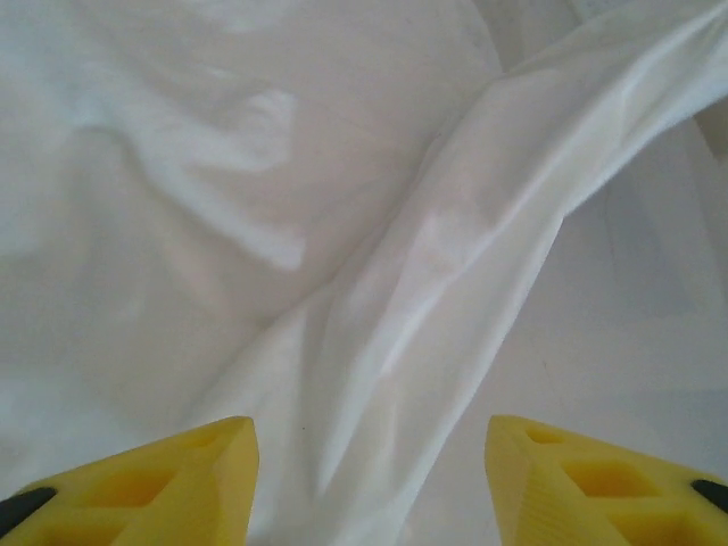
What is the depth gap between the gripper fingertips and the t-shirt at (455,262), along the approach direction only (inches)? Answer in JSON.
Answer: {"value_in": 4}
gripper to the t-shirt at (455,262): go left or go right? Answer in JSON.
Answer: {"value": "right"}
